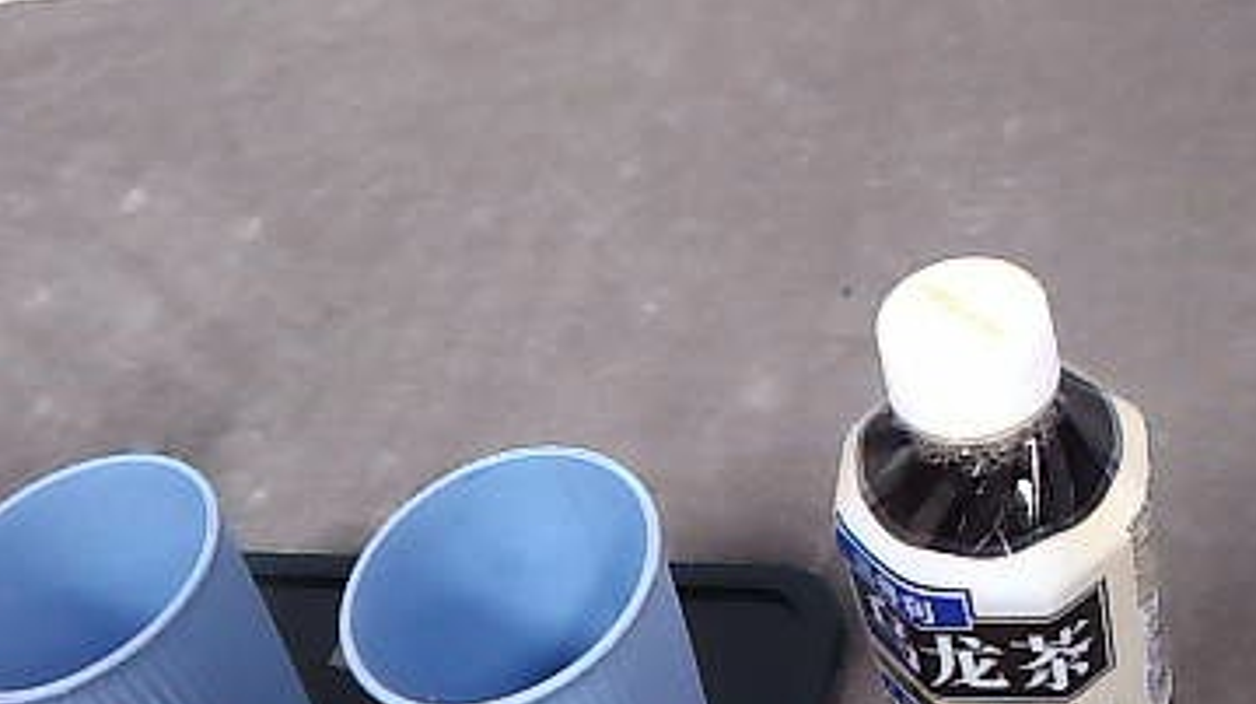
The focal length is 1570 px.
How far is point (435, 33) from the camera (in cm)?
78.9
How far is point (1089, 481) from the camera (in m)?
0.282
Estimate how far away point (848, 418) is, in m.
0.546
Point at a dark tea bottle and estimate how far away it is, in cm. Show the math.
Location: (991, 509)
Opposite edges: (877, 641), (1159, 610)
Size in pixels = √((1159 − 877)² + (641 − 610)²) = 284 px
Real size ≈ 5.4 cm
Depth = focal length × real size ÷ size in pixels = 1570 × 5.4 ÷ 284 = 29.9 cm
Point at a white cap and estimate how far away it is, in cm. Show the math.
Location: (970, 344)
Opposite edges: (953, 259), (983, 439)
Size in pixels = √((983 − 953)² + (439 − 259)²) = 182 px
Real size ≈ 3.2 cm
Depth = focal length × real size ÷ size in pixels = 1570 × 3.2 ÷ 182 = 27.6 cm
